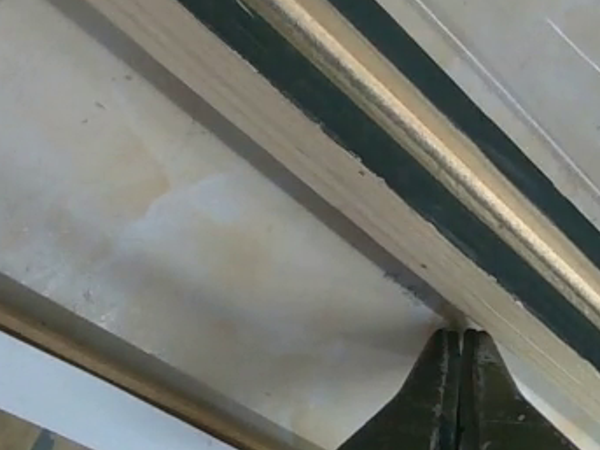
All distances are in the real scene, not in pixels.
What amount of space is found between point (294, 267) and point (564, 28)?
0.07 metres

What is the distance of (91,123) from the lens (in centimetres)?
12.7

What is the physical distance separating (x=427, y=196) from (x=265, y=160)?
3.0cm

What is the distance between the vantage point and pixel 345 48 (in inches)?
5.05

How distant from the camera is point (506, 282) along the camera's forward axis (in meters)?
0.14

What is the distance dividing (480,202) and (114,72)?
66 mm

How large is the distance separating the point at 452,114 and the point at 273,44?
0.03 metres

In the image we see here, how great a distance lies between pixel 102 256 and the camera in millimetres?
134

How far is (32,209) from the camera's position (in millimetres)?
130

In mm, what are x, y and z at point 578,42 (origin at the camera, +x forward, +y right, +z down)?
(134, 51, -34)

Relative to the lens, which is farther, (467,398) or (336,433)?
(336,433)

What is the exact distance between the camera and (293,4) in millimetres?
125

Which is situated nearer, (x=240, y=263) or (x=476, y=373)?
(x=476, y=373)

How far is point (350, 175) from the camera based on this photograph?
0.442ft

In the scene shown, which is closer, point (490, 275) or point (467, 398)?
point (467, 398)

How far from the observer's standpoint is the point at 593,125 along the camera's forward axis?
140 mm

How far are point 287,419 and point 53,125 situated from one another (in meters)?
0.07

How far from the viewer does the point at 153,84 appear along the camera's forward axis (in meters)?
0.13

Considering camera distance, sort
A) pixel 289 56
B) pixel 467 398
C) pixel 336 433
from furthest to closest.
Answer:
pixel 336 433
pixel 289 56
pixel 467 398

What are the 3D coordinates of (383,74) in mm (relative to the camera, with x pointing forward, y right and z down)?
(131, 15, -26)

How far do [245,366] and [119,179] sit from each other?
0.04m

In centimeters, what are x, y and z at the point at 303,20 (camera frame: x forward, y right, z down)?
(12.6, 0.1, -3.3)

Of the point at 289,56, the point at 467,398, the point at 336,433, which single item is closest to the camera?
the point at 467,398
